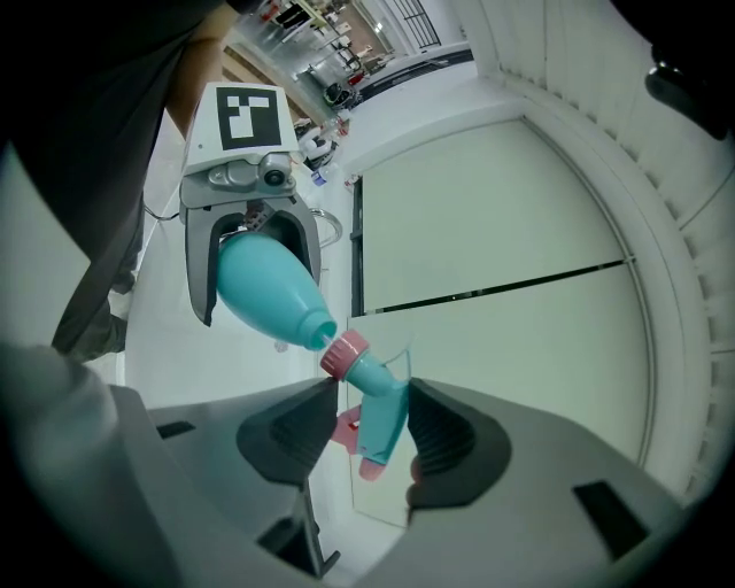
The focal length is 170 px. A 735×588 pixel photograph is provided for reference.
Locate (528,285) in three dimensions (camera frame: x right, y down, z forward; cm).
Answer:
(96.6, -5.3, 84.4)

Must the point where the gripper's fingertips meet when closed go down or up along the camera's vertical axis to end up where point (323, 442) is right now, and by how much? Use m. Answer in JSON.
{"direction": "down", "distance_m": 0.043}

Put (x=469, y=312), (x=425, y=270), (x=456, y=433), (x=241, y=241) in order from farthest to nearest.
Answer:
(x=425, y=270) → (x=469, y=312) → (x=241, y=241) → (x=456, y=433)

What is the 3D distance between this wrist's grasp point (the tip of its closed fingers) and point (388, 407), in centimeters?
2.8

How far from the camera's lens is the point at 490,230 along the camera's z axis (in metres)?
1.039

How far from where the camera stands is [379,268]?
56.86 inches

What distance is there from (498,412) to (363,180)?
7.809 ft

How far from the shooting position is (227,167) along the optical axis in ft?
0.321

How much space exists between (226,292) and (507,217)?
149.9 cm

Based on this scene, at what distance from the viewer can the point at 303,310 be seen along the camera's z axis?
0.107 m

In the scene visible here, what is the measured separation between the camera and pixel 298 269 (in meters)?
0.130

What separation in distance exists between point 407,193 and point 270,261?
1734mm

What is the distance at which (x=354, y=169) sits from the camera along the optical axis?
6.426ft

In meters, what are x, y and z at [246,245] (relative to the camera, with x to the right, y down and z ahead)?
(-0.107, -0.042, 0.128)

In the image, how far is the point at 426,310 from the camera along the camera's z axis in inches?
45.06

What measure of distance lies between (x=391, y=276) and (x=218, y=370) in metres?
1.216

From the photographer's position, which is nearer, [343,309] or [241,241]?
[241,241]

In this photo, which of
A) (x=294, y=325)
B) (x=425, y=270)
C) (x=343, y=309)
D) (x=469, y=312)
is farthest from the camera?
(x=343, y=309)

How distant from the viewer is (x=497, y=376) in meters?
0.810

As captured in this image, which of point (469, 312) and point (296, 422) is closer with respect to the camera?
point (296, 422)

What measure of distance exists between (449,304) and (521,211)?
881mm

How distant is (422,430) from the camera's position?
87 mm

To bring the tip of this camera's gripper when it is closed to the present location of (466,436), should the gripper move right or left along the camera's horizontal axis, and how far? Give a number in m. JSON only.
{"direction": "right", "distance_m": 0.047}

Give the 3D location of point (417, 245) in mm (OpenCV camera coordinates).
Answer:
(368, -386, 1316)

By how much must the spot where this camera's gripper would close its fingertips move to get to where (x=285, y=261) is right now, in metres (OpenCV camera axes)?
(-0.061, -0.079, 0.022)

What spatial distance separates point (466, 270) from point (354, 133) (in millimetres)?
2657

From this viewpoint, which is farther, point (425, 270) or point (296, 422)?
point (425, 270)
